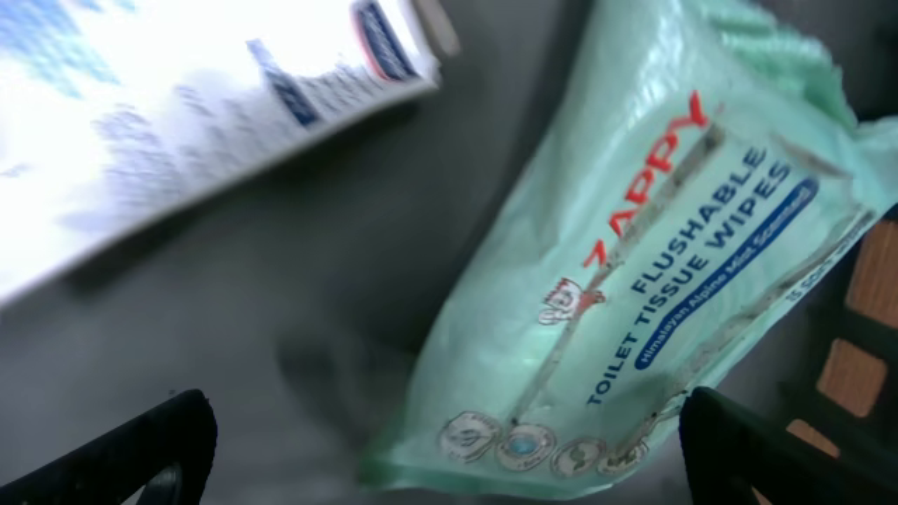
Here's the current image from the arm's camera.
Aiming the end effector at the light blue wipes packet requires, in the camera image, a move up.
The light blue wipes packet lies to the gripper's right.
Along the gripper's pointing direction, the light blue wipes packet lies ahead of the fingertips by 11mm.
